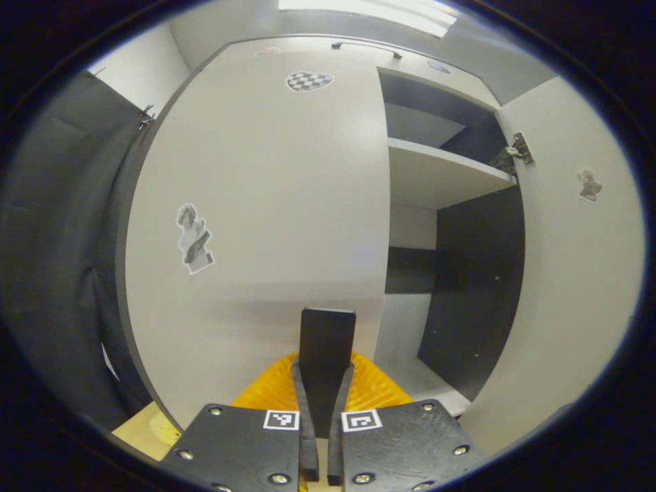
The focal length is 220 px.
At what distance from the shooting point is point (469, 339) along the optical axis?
0.305 m

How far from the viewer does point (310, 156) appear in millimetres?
158

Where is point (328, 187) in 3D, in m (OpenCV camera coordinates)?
(0.001, -0.049, 0.158)

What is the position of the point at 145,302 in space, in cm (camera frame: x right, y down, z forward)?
(-16.2, 5.7, 13.9)

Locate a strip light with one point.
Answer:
[374, 11]

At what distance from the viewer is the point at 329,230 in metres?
0.156

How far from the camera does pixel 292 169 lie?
156 mm

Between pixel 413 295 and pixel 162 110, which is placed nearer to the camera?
pixel 162 110

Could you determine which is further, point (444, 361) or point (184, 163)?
point (444, 361)

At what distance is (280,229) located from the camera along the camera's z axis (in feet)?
0.499

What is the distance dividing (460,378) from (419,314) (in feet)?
0.637

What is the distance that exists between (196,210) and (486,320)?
0.426 metres

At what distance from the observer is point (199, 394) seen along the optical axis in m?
0.137

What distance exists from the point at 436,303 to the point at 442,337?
0.090 metres

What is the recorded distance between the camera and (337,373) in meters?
0.111

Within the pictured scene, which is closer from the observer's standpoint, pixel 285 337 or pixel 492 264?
pixel 285 337

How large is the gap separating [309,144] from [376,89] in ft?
0.393

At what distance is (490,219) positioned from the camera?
0.285 m
